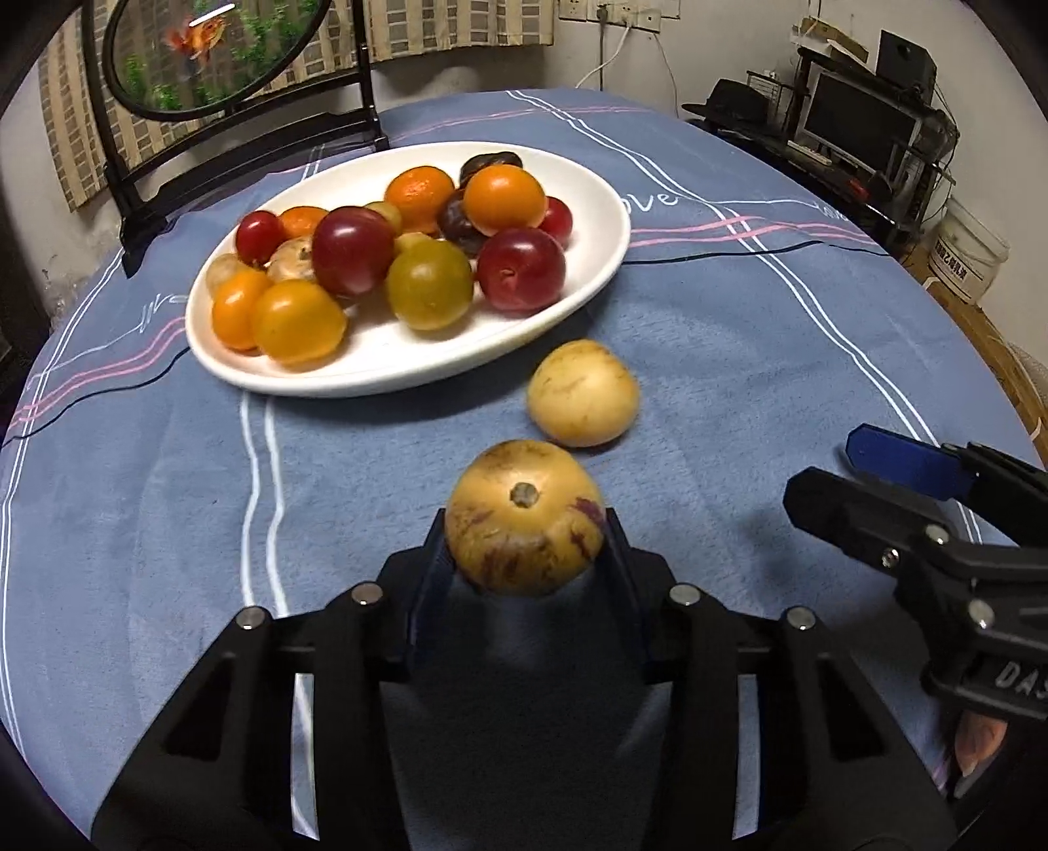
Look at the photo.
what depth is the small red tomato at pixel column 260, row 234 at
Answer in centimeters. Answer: about 16.2 cm
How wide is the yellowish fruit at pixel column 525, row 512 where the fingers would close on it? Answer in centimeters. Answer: about 4.2 cm
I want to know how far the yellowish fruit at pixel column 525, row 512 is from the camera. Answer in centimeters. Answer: about 10.0 cm
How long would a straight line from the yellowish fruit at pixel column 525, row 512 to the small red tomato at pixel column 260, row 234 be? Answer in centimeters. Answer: about 19.3 cm
